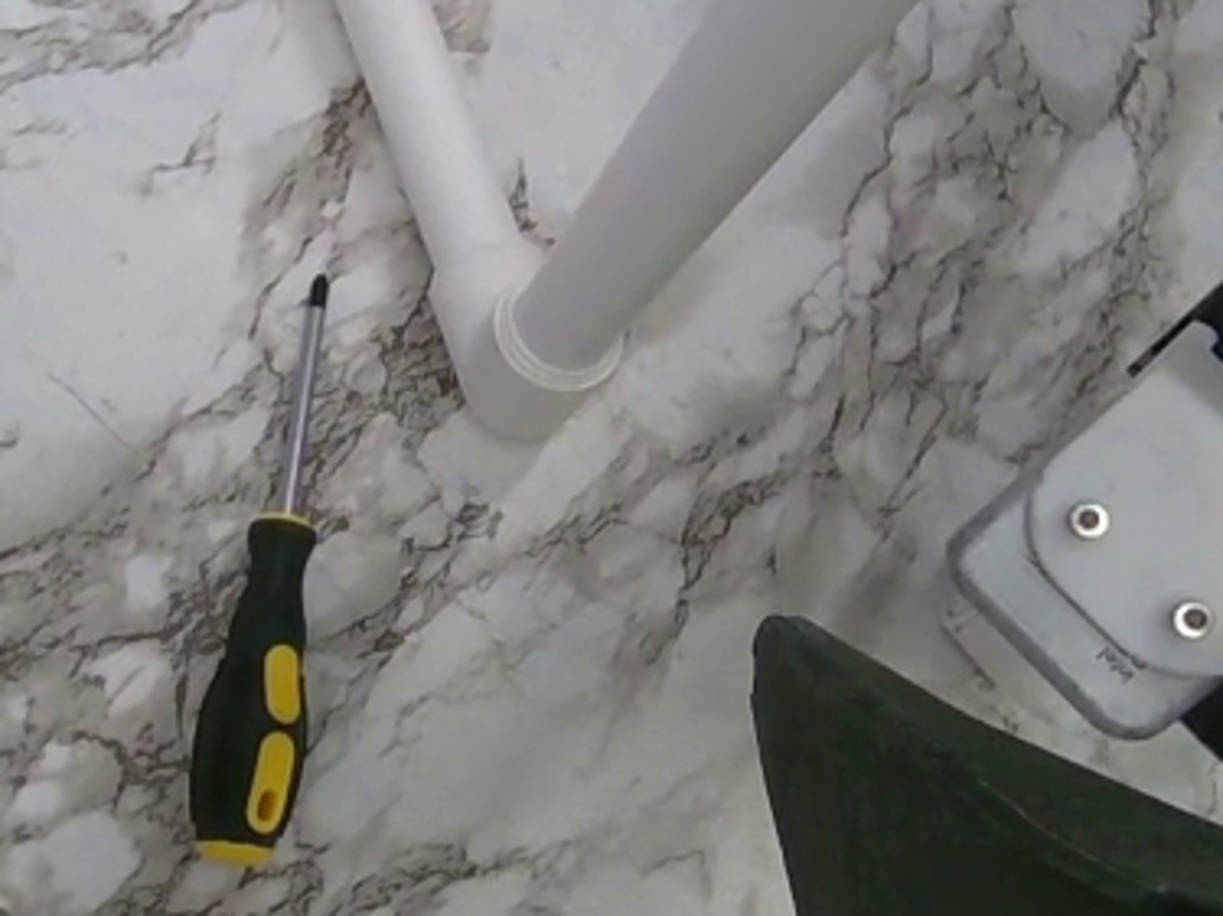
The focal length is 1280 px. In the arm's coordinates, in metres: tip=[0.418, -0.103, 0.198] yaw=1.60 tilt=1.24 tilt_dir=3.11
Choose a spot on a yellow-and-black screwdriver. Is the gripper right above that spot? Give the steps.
Yellow-and-black screwdriver: pixel (256, 712)
Going straight down, the gripper lands at: (281, 803)
Gap right in the picture ≈ -0.006 m
Gap up in the picture ≈ 0.020 m
Picture right, in the arm's axes = (cos(yaw), sin(yaw)) = (cos(1.60), sin(1.60)) = (-0.029, 1.000)
Picture up, in the arm's axes = (-sin(yaw), cos(yaw)) = (-1.000, -0.029)
Move = gap right · picture right + gap up · picture up = -0.006 · (-0.029, 1.000) + 0.020 · (-1.000, -0.029) = (-0.020, -0.007) m
Target = tip + move = (0.418, -0.103) + (-0.020, -0.007) = (0.398, -0.110) m
Length of the move = √((-0.020)² + (-0.007)²) = 0.021 m
Lined up (within 0.02 m)? 0.021 ≥ 0.02, so no
